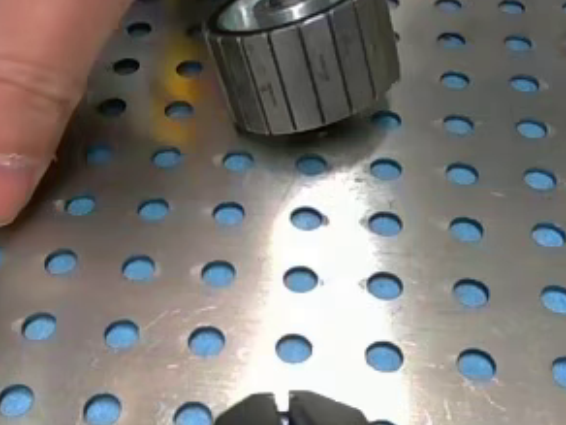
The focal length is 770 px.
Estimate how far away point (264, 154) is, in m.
0.186
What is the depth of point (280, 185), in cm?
17.9
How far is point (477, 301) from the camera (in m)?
0.153
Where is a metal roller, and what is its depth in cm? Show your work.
Location: (303, 45)
Edges: (217, 70), (390, 26)
Span in pixels = sqrt((390 - 217)**2 + (70 - 26)**2) = 179 px
Actual span ~ 4.0 cm
Depth = focal length * actual span / span in pixels = 770 * 4.0 / 179 = 17.2 cm
